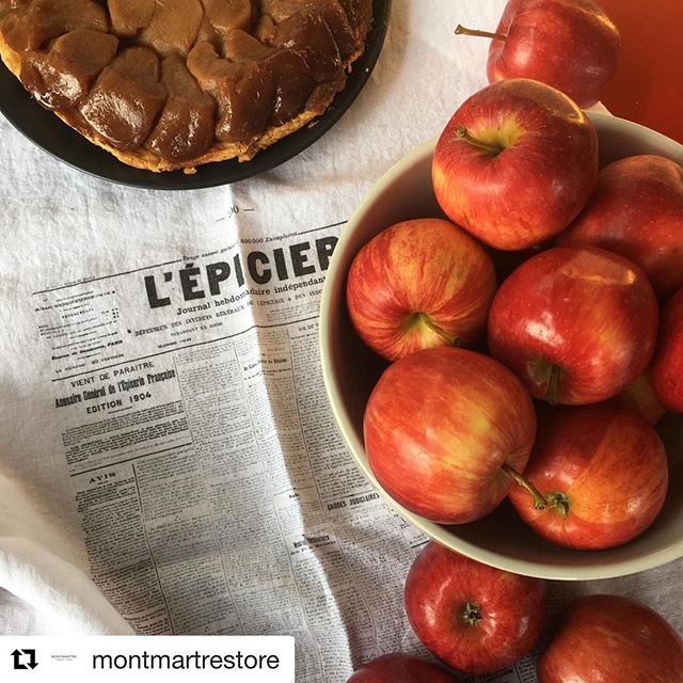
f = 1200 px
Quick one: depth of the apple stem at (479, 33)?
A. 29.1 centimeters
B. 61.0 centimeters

B. 61.0 centimeters

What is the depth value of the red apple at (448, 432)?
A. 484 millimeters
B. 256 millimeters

A. 484 millimeters

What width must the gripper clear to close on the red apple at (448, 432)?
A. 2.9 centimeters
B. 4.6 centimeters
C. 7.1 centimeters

C. 7.1 centimeters

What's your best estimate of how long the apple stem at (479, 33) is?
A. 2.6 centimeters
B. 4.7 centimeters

A. 2.6 centimeters

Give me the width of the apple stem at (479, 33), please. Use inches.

0.1 inches

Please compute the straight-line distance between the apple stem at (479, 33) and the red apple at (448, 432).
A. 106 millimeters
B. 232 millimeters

B. 232 millimeters

